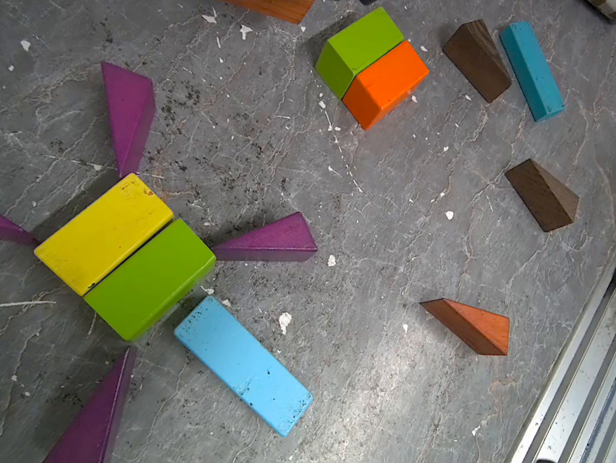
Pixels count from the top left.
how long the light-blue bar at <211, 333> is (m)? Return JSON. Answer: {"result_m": 0.085}
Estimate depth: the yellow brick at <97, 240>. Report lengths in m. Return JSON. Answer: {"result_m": 0.191}
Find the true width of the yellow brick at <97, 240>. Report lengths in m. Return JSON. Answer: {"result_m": 0.030}
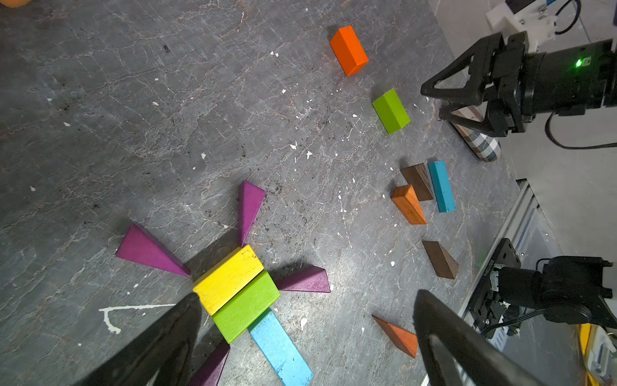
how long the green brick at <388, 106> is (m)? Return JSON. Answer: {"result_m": 0.058}
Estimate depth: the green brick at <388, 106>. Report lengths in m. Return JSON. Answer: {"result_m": 0.346}
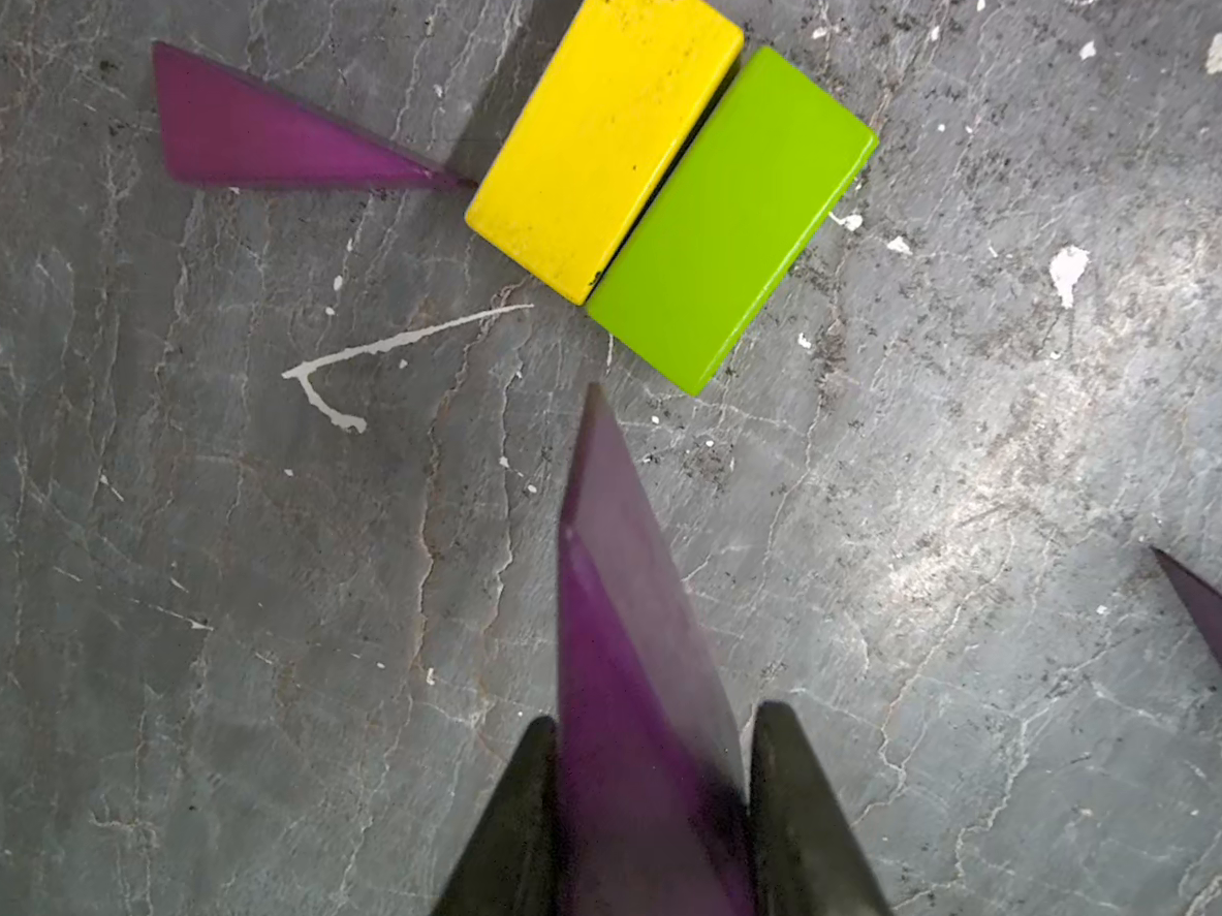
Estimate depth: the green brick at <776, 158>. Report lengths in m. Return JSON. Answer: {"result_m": 0.132}
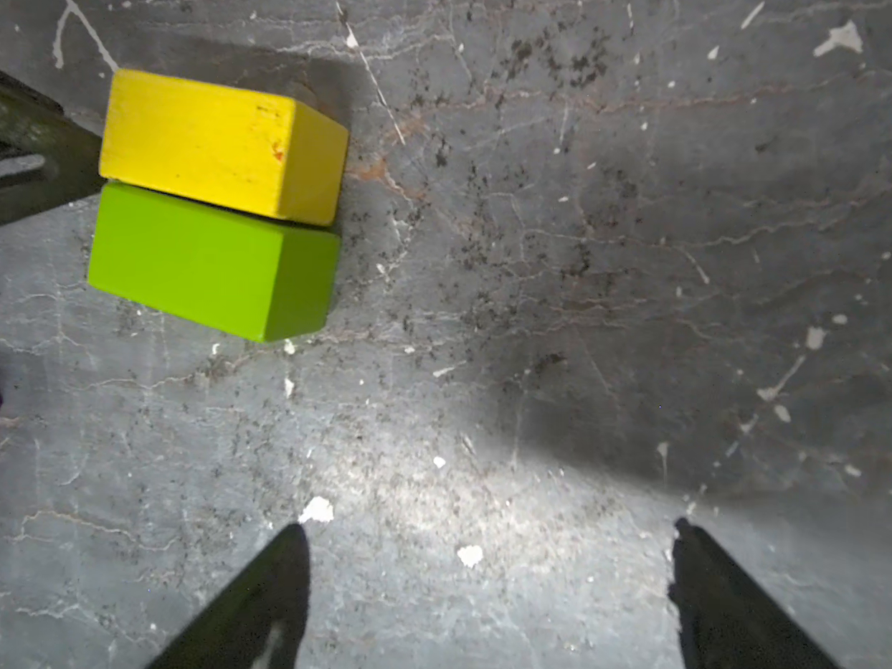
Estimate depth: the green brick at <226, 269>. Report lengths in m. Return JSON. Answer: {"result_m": 0.127}
